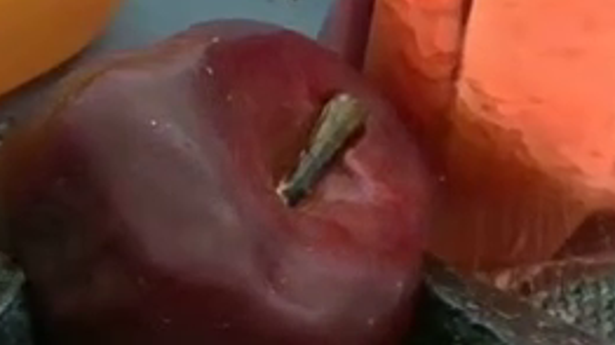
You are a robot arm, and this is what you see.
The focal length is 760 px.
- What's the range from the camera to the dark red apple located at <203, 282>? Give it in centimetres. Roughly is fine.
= 8
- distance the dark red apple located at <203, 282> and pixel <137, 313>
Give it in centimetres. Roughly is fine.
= 1
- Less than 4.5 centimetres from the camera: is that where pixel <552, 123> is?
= No.
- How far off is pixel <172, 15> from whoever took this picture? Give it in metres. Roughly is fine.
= 0.19
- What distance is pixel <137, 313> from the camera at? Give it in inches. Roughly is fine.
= 3
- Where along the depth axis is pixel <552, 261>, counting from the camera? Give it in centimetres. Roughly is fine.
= 12
